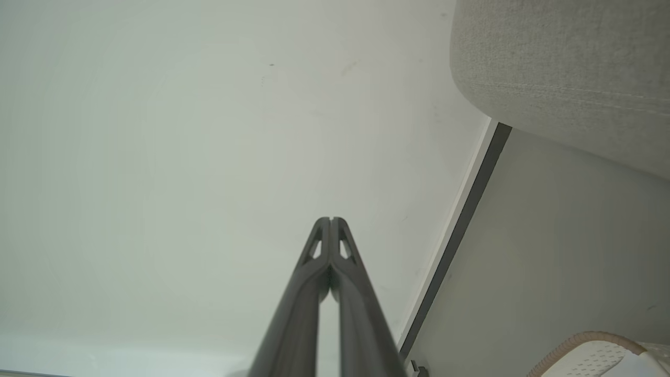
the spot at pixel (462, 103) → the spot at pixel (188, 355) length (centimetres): 126
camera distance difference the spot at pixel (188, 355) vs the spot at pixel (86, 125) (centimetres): 42
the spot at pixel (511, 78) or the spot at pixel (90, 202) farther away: spot at pixel (90, 202)
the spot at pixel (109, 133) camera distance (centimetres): 57
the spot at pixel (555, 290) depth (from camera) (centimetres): 48
